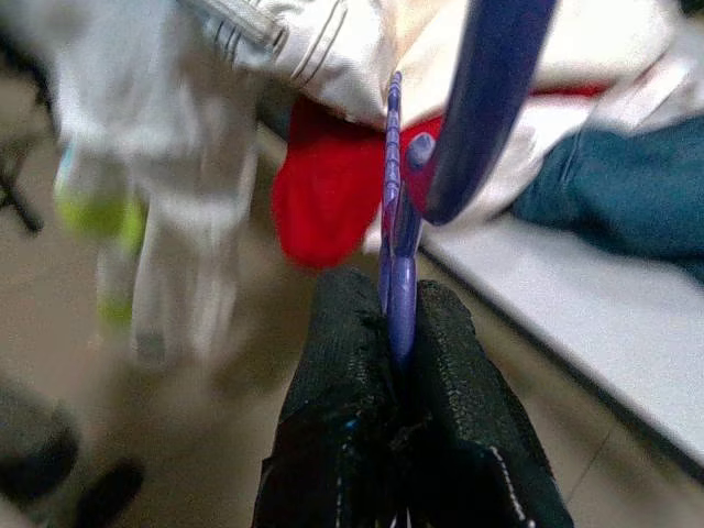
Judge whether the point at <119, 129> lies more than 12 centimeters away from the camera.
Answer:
Yes.
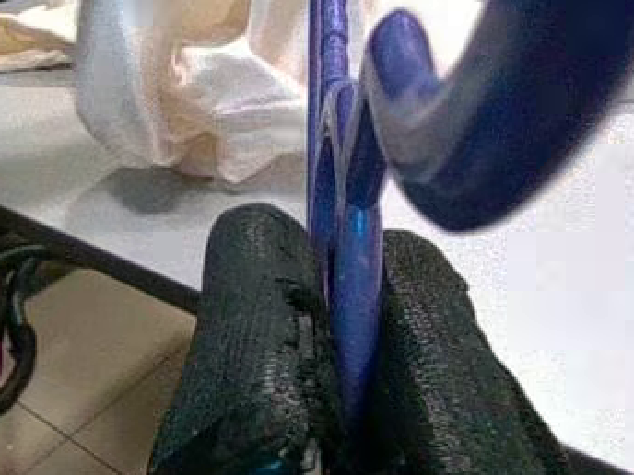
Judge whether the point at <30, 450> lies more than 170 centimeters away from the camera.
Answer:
No.
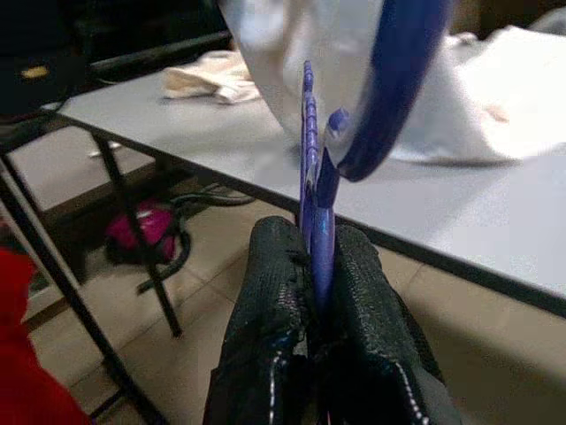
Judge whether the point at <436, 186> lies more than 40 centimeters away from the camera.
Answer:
No.
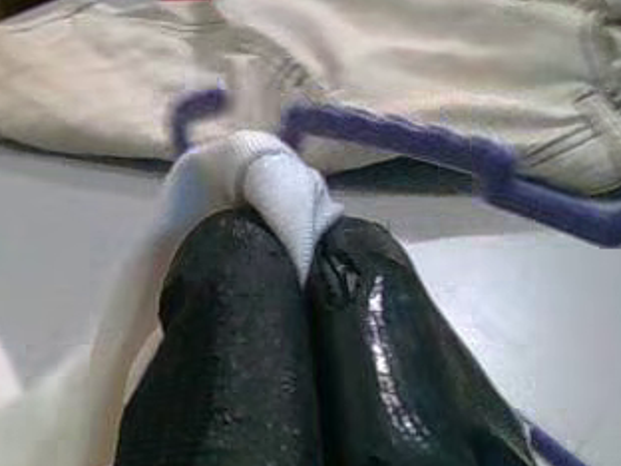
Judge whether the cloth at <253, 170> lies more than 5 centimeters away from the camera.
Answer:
Yes.
